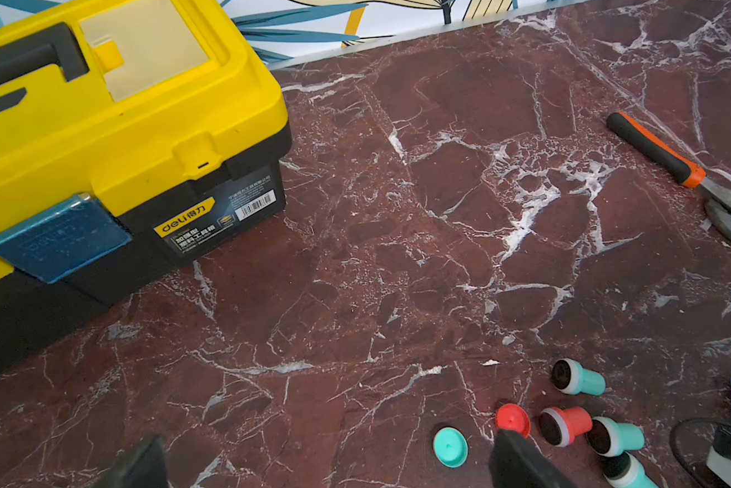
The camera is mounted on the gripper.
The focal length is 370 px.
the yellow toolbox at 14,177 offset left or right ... Left 18.6 cm
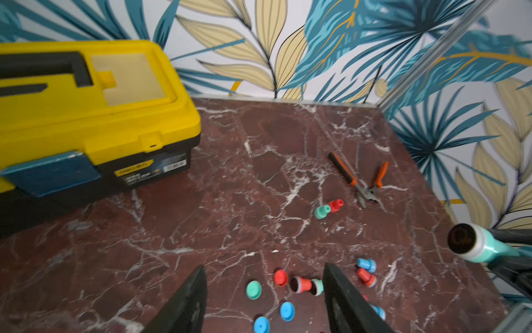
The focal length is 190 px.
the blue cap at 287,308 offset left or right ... Right 4.0 cm
